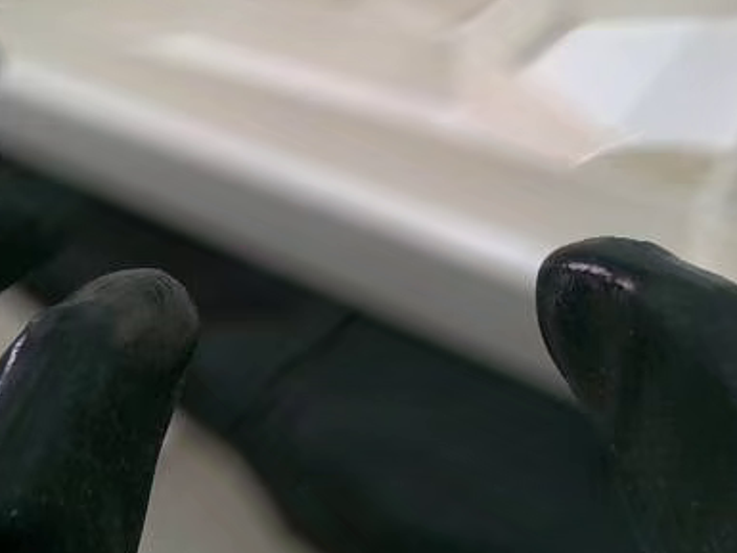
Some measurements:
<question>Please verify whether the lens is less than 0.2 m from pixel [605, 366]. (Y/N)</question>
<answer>Y</answer>
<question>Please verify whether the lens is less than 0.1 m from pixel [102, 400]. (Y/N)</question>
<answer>Y</answer>
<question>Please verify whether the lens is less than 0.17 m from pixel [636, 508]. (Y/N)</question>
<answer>Y</answer>
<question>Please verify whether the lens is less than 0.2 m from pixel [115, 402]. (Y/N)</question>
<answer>Y</answer>
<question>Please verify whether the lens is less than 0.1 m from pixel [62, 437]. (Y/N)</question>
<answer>Y</answer>
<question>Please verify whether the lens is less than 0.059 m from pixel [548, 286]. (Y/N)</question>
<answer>N</answer>
